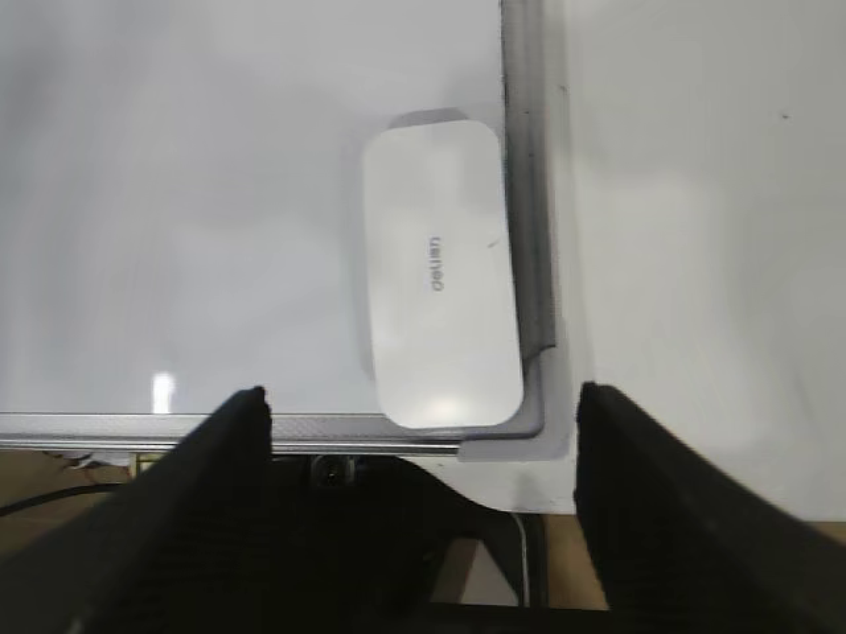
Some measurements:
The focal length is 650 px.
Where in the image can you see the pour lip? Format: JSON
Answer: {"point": null}
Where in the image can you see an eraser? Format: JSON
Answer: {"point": [440, 275]}
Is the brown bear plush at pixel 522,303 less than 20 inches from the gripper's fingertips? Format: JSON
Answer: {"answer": null}
